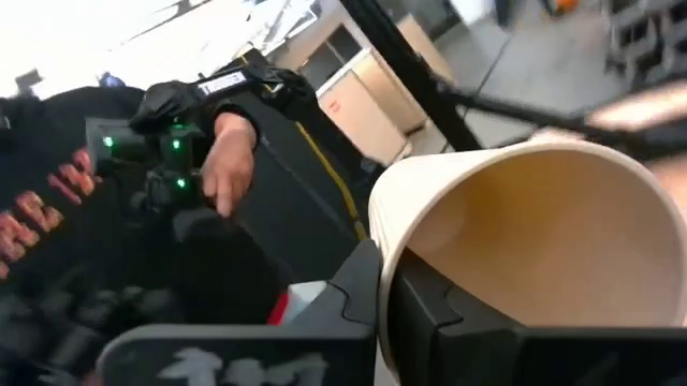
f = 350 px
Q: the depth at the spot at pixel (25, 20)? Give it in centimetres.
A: Approx. 245.7 cm.
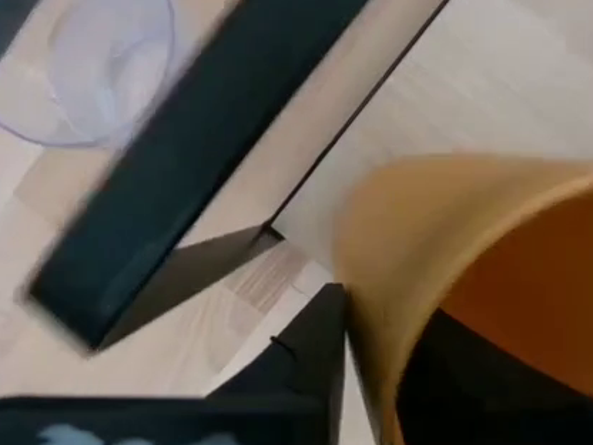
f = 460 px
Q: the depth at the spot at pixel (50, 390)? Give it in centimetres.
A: Approx. 25.1 cm.
